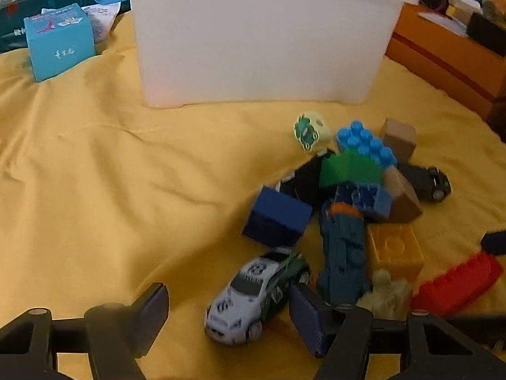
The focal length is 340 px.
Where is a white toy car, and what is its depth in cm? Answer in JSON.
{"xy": [256, 296], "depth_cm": 14.8}
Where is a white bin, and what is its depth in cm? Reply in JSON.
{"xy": [265, 40], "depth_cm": 25.9}
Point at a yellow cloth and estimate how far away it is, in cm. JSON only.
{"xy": [46, 209], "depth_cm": 20.0}
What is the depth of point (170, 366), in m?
0.145
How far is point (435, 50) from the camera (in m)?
0.360
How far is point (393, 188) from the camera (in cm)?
19.7
